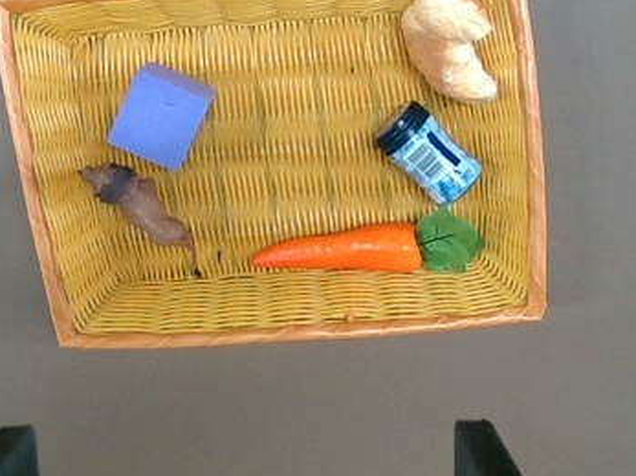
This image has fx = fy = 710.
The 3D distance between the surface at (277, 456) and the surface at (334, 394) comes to 3.2 inches.
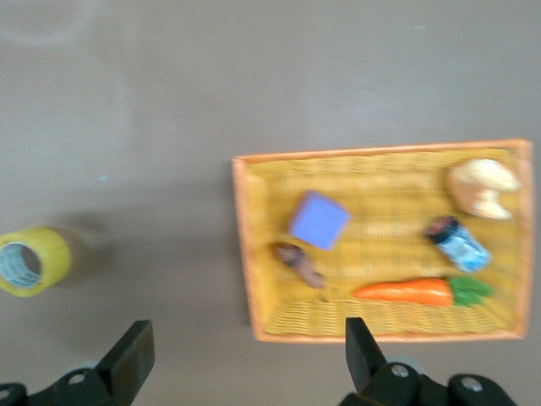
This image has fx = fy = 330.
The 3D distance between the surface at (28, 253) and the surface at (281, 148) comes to 19.1 inches.
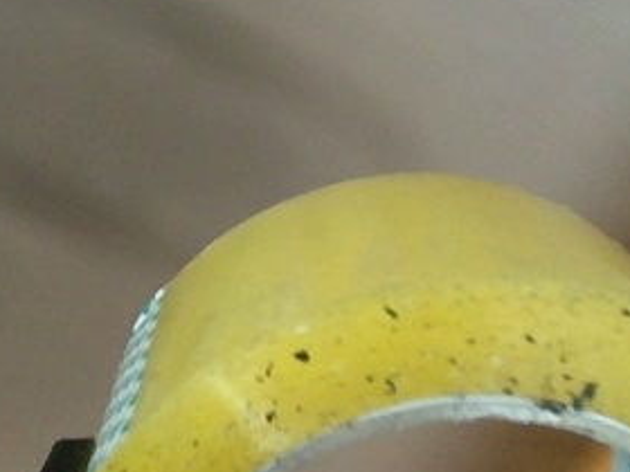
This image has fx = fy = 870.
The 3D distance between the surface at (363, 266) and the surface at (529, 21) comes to 10.0 inches.
